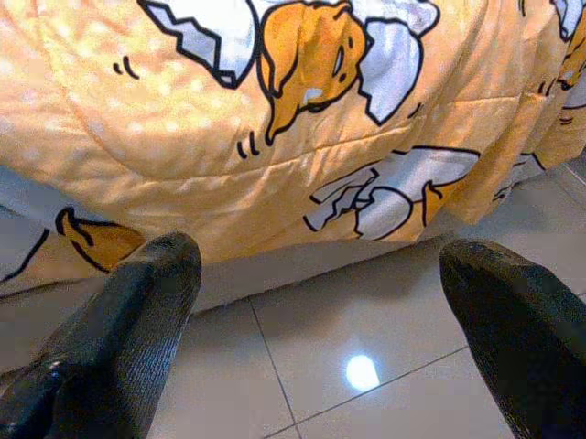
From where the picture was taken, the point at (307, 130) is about 15.9 inches away.
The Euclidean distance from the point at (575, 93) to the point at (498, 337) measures 30.6 inches.
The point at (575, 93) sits 25.8 inches from the camera.
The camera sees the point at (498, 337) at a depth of 3.1 inches.
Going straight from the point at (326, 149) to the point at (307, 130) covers 1.6 inches.
